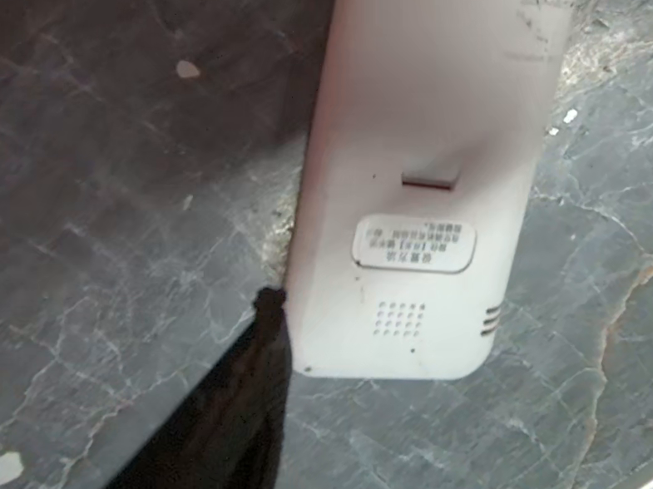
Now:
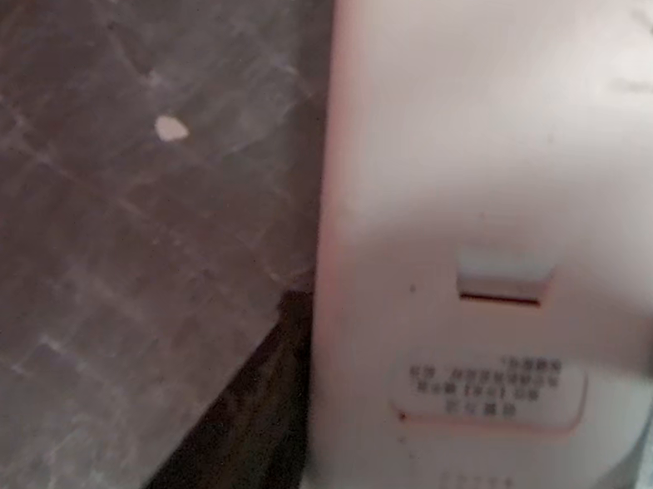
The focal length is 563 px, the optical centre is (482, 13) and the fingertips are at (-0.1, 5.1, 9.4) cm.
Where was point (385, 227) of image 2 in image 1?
[359, 137]
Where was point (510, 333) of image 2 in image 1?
[432, 208]
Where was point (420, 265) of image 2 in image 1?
[379, 161]
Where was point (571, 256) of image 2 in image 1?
[472, 160]
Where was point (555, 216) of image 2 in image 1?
[464, 134]
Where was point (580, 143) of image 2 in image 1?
[483, 89]
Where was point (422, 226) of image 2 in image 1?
[375, 131]
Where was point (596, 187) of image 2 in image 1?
[491, 117]
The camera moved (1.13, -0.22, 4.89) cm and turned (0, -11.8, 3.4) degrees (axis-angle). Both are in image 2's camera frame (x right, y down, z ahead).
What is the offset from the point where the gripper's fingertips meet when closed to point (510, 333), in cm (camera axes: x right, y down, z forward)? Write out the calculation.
Match in image 1: (432, 208)
Lens distortion: small
With the camera's turn undone = (432, 208) rotated by (0, 11.8, -3.4) degrees = (560, 208)
Disparity in y = 208 − 333 = -125 px
Pixels from centre = 208 − 13 = 195 px
Depth = (focal length × move down − pixels from centre × move ahead) ÷ disparity = (563 × (-0.22) − 195 × 4.89) ÷ (-125) = (-123.86 − 953.55) ÷ (-125) = -1077.41 ÷ (-125) = 8.6 cm
Right of the camera ≈ 0.4 cm
Down from the camera ≈ 4.6 cm
From the fingertips = (right, down, depth) − fingertips = (0.4, 4.6, 8.6) − (-0.1, 5.1, 9.4) = (0.5, -0.5, -0.8) cm
Would the fingertips close on that exact spot? yes
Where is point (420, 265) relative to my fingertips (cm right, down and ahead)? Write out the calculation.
Match in image 1: (379, 161)
Lens distortion: small
With the camera's turn undone = (379, 161) rotated by (0, 11.8, -3.4) degrees = (505, 161)
Disparity in y = 161 − 265 = -104 px
Pixels from centre = 161 − 13 = 148 px
Depth = (focal length × move down − pixels from centre × move ahead) ÷ disparity = (563 × (-0.22) − 148 × 4.89) ÷ (-104) = (-123.86 − 723.72) ÷ (-104) = -847.58 ÷ (-104) = 8.1 cm
Right of the camera ≈ -0.9 cm
Down from the camera ≈ 3.4 cm
From the fingertips = (right, down, depth) − fingertips = (-0.9, 3.4, 8.1) − (-0.1, 5.1, 9.4) = (-0.8, -1.7, -1.3) cm
Would the fingertips close on that exact spot? no
